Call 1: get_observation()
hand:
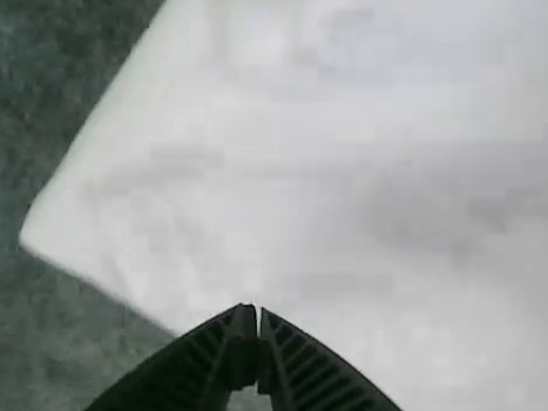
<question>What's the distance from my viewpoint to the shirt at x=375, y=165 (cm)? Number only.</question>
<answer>16.0</answer>
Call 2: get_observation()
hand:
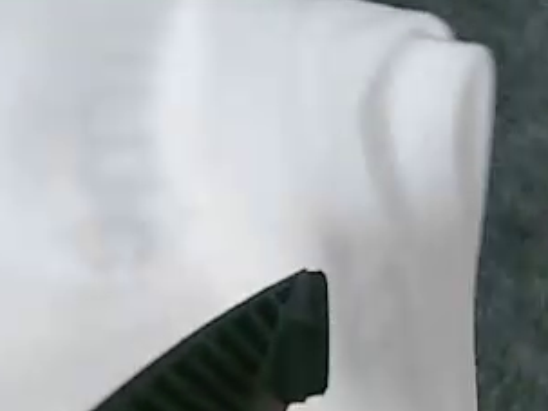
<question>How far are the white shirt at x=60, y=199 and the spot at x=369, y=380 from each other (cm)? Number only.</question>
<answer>7.6</answer>
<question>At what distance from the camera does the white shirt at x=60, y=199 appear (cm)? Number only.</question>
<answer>16.9</answer>
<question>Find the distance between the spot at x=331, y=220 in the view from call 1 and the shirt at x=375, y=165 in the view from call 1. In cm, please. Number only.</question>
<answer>2.2</answer>
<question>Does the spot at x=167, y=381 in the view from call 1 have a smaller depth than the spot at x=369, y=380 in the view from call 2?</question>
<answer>yep</answer>
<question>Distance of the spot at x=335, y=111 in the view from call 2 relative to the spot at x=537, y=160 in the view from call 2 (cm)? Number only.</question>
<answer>4.9</answer>
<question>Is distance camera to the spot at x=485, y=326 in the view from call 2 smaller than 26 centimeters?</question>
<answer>yep</answer>
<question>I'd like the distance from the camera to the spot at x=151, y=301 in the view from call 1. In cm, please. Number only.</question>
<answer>17.9</answer>
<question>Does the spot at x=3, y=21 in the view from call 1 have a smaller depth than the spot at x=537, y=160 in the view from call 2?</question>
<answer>yep</answer>
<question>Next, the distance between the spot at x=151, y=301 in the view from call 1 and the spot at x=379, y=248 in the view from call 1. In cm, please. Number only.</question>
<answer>7.8</answer>
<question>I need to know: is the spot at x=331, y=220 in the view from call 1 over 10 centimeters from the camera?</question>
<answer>yep</answer>
